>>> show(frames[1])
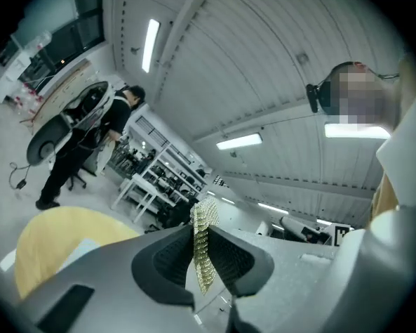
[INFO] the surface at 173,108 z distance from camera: 3.03 meters.
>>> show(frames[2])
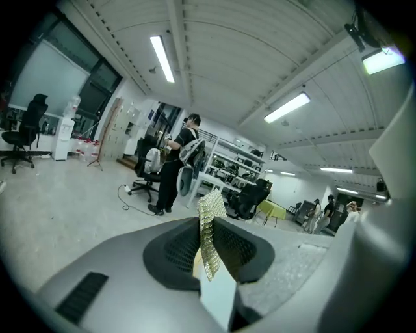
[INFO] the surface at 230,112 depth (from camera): 2.97 meters.
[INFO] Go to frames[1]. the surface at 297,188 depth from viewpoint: 2.31 meters.
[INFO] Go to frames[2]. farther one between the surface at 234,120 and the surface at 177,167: The surface at 234,120.
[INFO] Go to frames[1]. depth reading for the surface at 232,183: 4.92 meters.
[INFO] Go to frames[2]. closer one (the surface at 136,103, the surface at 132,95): The surface at 132,95.
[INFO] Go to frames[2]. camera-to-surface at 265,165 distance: 3.38 meters.
